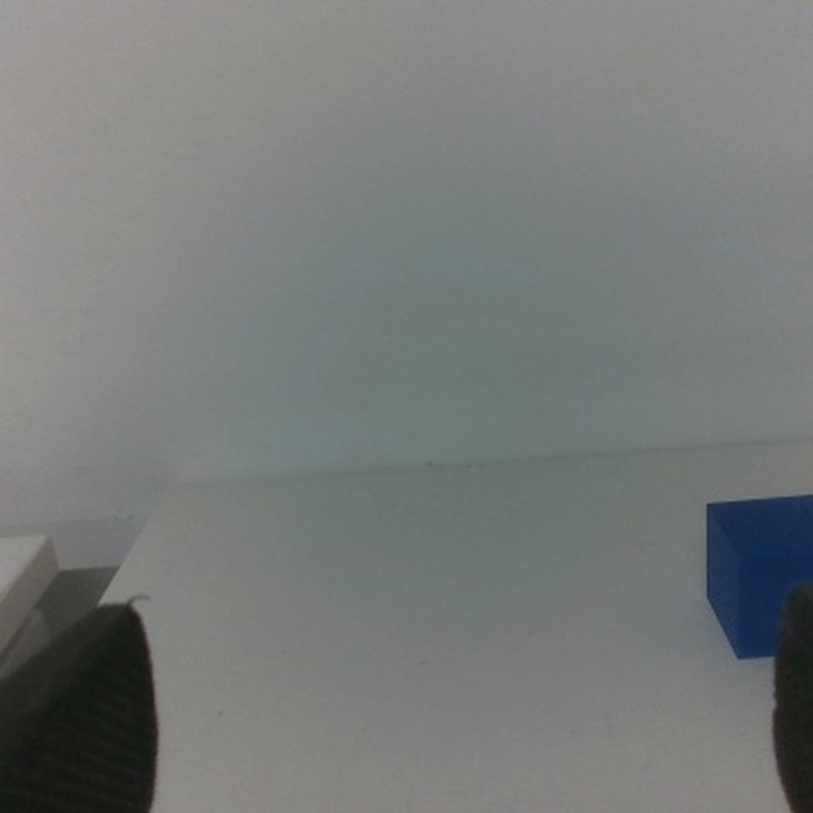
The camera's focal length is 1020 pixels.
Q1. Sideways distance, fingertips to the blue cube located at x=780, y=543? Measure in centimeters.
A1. Right 14.5 cm.

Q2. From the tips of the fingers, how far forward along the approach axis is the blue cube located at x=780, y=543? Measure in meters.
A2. About 0.284 m.

